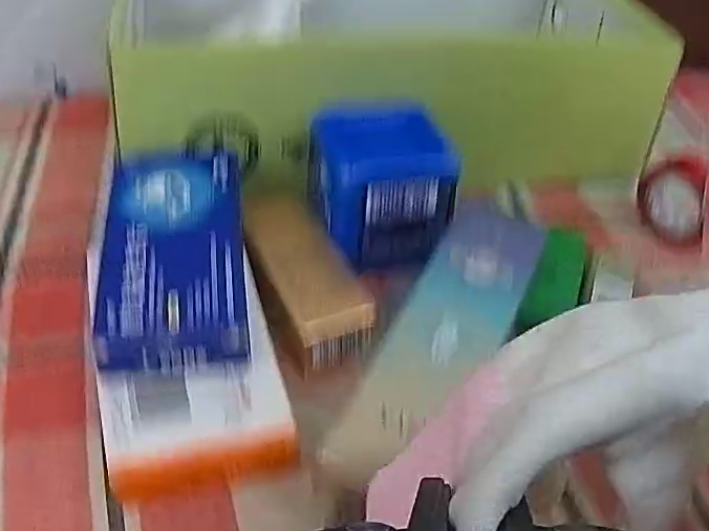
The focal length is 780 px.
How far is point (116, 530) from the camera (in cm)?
23.5
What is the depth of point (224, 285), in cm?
27.2
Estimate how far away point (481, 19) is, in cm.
49.8
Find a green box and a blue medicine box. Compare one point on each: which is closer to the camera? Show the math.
Green box: at (539, 67), depth ≈ 36.1 cm
Blue medicine box: at (382, 166), depth ≈ 31.1 cm
Compare the depths: 31.1 < 36.1
Answer: blue medicine box
